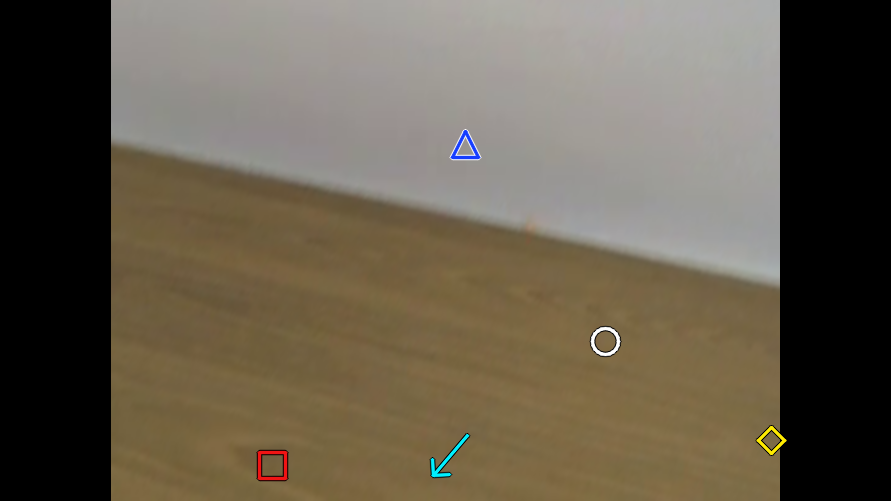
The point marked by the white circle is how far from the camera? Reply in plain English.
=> The camera sees the point marked by the white circle at a depth of 49.7 cm.
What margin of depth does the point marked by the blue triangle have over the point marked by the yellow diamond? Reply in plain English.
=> The range offset of the point marked by the blue triangle beyond the point marked by the yellow diamond is 13.9 cm.
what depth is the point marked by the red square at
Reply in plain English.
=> The point marked by the red square lies at roughly 40.0 cm from the camera.
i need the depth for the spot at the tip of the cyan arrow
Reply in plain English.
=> Along the camera's viewing axis, the spot at the tip of the cyan arrow is 40.6 cm out.
